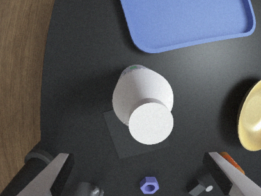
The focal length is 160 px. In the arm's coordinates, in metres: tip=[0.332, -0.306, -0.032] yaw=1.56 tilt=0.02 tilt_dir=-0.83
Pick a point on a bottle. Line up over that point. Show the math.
Bottle: at (146, 111)
Going straight down, the gripper lands at: (136, 127)
Error right in the image ≈ 0.004 m
Error up in the image ≈ 0.026 m
Image right, in the arm's axes = (cos(yaw), sin(yaw)) = (cos(1.56), sin(1.56)) = (0.011, 1.000)
Image up, in the arm's axes = (-sin(yaw), cos(yaw)) = (-1.000, 0.011)
Move = error right × image right + error up × image up = 0.004 × (0.011, 1.000) + 0.026 × (-1.000, 0.011) = (-0.026, 0.004) m
Target = tip + move = (0.332, -0.306) + (-0.026, 0.004) = (0.306, -0.302) m
Distance to move = √((-0.026)² + 0.004²) = 0.026 m
Already lined up (within 0.02 m)? 0.026 ≥ 0.02, so no
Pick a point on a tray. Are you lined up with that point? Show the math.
Tray: at (184, 11)
Going straight down, the gripper lands at: (136, 127)
Error right in the image ≈ 0.095 m
Error up in the image ≈ 0.154 m
Image right, in the arm's axes = (cos(yaw), sin(yaw)) = (cos(1.56), sin(1.56)) = (0.011, 1.000)
Image up, in the arm's axes = (-sin(yaw), cos(yaw)) = (-1.000, 0.011)
Move = error right × image right + error up × image up = 0.095 × (0.011, 1.000) + 0.154 × (-1.000, 0.011) = (-0.153, 0.097) m
Target = tip + move = (0.332, -0.306) + (-0.153, 0.097) = (0.179, -0.209) m
Distance to move = √((-0.153)² + 0.097²) = 0.181 m
Lined up (within 0.02 m)? 0.181 ≥ 0.02, so no
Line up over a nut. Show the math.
Nut: at (149, 187)
Going straight down, the gripper lands at: (136, 127)
Error right in the image ≈ 0.048 m
Error up in the image ≈ -0.234 m
Image right, in the arm's axes = (cos(yaw), sin(yaw)) = (cos(1.56), sin(1.56)) = (0.011, 1.000)
Image up, in the arm's axes = (-sin(yaw), cos(yaw)) = (-1.000, 0.011)
Move = error right × image right + error up × image up = 0.048 × (0.011, 1.000) + (-0.234) × (-1.000, 0.011) = (0.235, 0.045) m
Target = tip + move = (0.332, -0.306) + (0.235, 0.045) = (0.567, -0.261) m
Distance to move = √(0.235² + 0.045²) = 0.239 m
Already lined up (within 0.02 m)? 0.239 ≥ 0.02, so no
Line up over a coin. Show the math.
Coin: at (208, 188)
Going straight down, the gripper lands at: (136, 127)
Error right in the image ≈ 0.219 m
Error up in the image ≈ -0.265 m
Image right, in the arm's axes = (cos(yaw), sin(yaw)) = (cos(1.56), sin(1.56)) = (0.011, 1.000)
Image up, in the arm's axes = (-sin(yaw), cos(yaw)) = (-1.000, 0.011)
Move = error right × image right + error up × image up = 0.219 × (0.011, 1.000) + (-0.265) × (-1.000, 0.011) = (0.267, 0.216) m
Target = tip + move = (0.332, -0.306) + (0.267, 0.216) = (0.599, -0.090) m
Distance to move = √(0.267² + 0.216²) = 0.343 m
Already lined up (within 0.02 m)? 0.343 ≥ 0.02, so no
